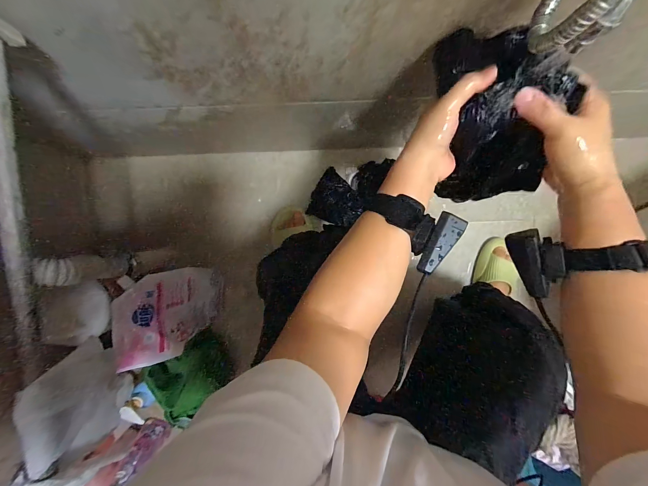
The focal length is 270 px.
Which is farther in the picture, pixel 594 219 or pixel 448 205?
pixel 448 205

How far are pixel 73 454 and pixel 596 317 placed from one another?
549 mm

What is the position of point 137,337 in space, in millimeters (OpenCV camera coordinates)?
(-381, 193, 562)

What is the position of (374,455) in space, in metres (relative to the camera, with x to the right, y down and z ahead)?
(0.040, 0.168, 0.216)

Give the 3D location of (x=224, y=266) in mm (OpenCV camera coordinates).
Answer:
(-272, 63, 752)

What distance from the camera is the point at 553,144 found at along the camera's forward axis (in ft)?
0.89

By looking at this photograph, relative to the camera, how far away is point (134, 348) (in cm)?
55.9

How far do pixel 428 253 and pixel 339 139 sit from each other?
491 mm

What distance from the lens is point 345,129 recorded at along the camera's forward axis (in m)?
0.69

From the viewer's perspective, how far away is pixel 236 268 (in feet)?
2.52

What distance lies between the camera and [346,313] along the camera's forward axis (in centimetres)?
26.4

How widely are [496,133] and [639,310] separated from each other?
207mm

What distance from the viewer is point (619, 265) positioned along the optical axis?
0.814 feet

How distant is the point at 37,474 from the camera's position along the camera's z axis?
26.3 cm

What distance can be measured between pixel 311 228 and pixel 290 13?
0.49 metres

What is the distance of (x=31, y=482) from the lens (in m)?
0.26

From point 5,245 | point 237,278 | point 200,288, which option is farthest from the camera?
point 237,278

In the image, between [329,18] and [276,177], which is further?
[276,177]

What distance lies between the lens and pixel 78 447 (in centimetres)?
30.1

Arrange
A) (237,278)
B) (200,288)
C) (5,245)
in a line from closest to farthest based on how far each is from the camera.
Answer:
(5,245) < (200,288) < (237,278)

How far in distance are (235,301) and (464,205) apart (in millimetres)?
688

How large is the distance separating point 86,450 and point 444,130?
532mm
